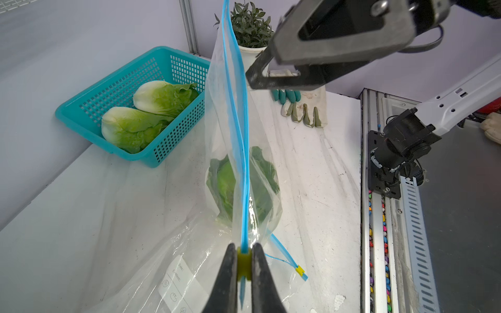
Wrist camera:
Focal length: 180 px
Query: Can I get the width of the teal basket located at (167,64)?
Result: 25.3 centimeters
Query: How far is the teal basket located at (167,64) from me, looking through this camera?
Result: 59.4 centimeters
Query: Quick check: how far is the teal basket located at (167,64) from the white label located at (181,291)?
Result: 60.6 centimeters
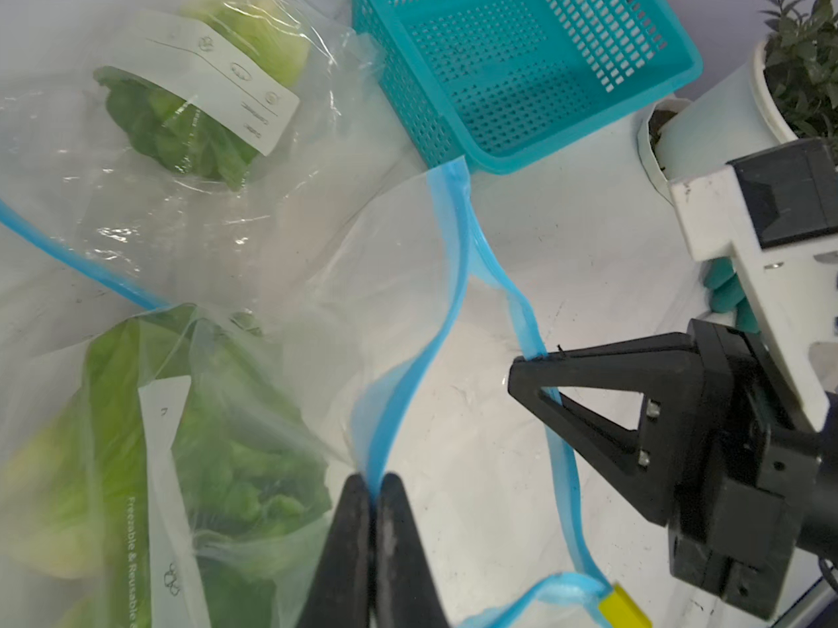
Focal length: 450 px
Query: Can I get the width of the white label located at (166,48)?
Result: 5.0 centimeters
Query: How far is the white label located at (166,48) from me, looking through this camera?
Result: 31.2 centimeters
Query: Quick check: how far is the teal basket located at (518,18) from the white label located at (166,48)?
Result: 44.5 centimeters
